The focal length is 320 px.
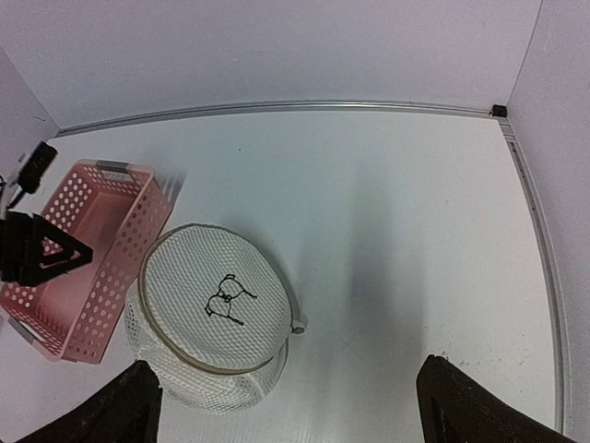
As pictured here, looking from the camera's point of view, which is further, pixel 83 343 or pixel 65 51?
pixel 65 51

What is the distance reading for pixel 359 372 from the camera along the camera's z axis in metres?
0.31

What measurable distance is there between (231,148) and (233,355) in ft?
1.21

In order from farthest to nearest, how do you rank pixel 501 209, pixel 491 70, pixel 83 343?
pixel 491 70 → pixel 501 209 → pixel 83 343

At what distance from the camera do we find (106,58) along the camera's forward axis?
0.54m

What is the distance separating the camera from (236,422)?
11.82 inches

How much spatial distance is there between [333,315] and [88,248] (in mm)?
279

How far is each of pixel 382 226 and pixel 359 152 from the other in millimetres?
136

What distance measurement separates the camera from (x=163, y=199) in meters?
0.44

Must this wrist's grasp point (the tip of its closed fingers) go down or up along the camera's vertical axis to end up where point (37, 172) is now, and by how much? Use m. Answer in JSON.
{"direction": "up", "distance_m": 0.102}

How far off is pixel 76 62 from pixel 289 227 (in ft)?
2.05

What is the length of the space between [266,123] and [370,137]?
184mm

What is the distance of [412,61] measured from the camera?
0.47 meters

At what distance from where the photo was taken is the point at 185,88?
60.1 centimetres

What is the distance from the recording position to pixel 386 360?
0.31 metres

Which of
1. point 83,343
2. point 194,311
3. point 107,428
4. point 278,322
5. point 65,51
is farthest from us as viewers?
point 65,51

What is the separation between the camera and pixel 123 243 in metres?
0.37

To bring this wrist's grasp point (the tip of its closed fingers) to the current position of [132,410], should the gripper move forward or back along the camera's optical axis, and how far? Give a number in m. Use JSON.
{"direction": "back", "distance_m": 0.017}

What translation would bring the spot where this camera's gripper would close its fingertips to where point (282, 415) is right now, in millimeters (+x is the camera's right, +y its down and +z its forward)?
(-7, 157, 205)

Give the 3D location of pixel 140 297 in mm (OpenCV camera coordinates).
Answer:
(-123, 62, 239)

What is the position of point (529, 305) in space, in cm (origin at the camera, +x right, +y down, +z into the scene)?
(30.0, 10.4, 30.6)

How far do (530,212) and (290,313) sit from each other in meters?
0.37

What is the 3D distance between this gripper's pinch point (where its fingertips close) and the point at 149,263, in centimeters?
21.1

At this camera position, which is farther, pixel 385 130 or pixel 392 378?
pixel 385 130

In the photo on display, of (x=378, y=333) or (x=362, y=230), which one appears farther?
(x=362, y=230)

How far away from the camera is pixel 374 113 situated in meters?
0.52

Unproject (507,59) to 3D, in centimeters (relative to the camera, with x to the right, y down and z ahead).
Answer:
(38.6, -28.8, 41.5)
